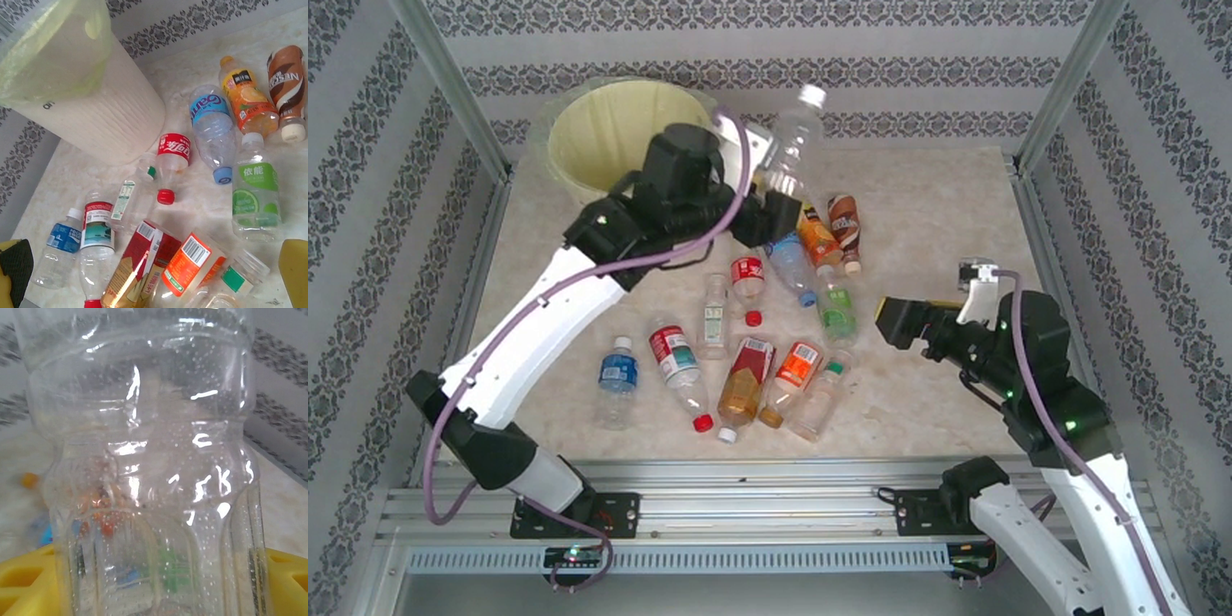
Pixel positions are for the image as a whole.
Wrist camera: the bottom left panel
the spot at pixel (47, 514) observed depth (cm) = 48.9
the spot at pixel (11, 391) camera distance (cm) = 51.7
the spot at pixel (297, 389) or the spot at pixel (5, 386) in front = spot at pixel (5, 386)
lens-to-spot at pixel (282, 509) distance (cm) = 56.7
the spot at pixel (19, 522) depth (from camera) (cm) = 47.2
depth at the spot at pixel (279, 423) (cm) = 66.4
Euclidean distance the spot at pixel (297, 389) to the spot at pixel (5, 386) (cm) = 64.1
